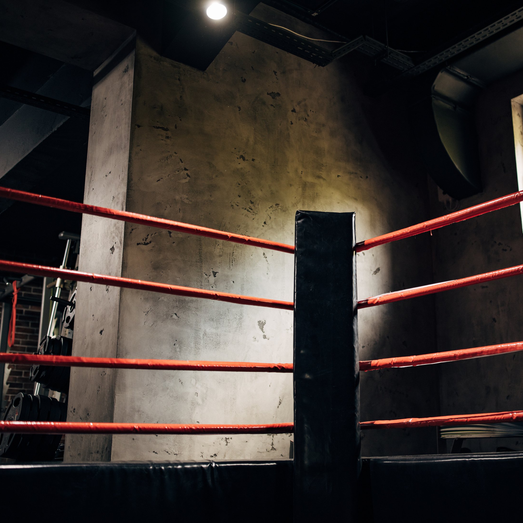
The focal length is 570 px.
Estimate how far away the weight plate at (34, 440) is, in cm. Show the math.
Opposite edges: (35, 395), (33, 460)
Actual size ≈ 30.7 cm
Size in the image = sqrt((35 - 33)^2 + (460 - 395)^2) = 65 px
Depth = focal length * actual size / size in the image = 570 * 30.7 / 65 = 269.2 cm
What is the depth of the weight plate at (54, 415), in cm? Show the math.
Opposite edges: (51, 397), (52, 460)
Actual size ≈ 29.4 cm
Size in the image = sqrt((52 - 51)^2 + (460 - 397)^2) = 63 px
Depth = focal length * actual size / size in the image = 570 * 29.4 / 63 = 266.0 cm
